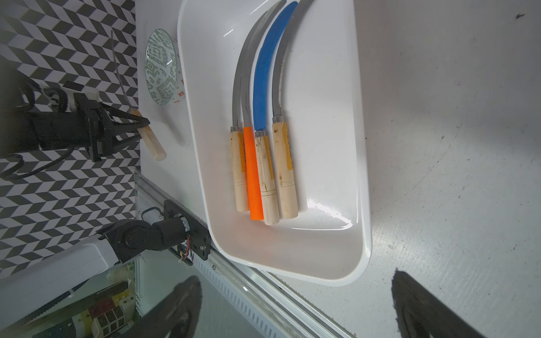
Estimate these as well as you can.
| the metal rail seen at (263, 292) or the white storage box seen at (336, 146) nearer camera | white storage box |
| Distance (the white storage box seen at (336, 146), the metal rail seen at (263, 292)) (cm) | 27 |
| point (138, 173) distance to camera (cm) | 58 |
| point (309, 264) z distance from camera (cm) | 22 |
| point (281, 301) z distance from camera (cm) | 32 |
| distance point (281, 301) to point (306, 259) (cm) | 14 |
